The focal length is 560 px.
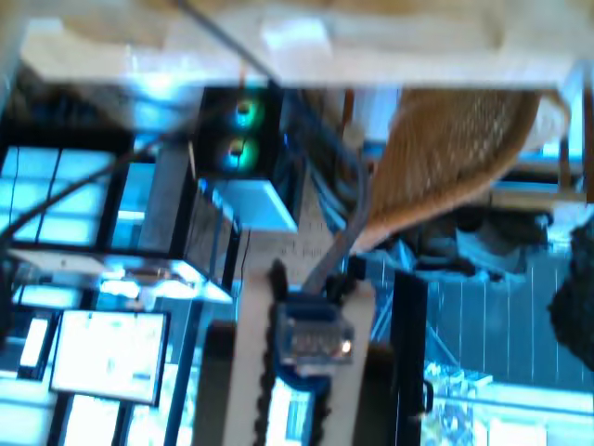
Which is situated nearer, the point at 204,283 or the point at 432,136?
the point at 432,136

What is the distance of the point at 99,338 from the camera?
2.03 m

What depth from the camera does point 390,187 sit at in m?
1.16

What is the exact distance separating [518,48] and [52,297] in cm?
213.0

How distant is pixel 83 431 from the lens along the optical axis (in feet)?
7.36

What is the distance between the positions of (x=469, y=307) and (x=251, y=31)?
275.4 centimetres

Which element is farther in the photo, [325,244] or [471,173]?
[325,244]

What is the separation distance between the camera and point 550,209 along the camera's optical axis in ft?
5.82

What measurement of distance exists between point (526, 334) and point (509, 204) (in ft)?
4.93

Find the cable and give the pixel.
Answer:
(316, 339)

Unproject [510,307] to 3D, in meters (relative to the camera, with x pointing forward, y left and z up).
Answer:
(3.043, -1.150, -0.430)

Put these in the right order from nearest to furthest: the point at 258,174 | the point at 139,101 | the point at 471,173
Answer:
the point at 471,173
the point at 258,174
the point at 139,101

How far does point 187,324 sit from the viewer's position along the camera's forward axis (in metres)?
2.68

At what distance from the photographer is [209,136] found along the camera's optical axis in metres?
1.72

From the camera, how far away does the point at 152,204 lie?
8.161 feet

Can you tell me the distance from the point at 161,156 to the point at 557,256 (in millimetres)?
2146

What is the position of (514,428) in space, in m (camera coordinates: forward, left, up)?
(3.009, -1.159, -1.065)

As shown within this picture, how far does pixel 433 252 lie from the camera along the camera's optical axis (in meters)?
1.91
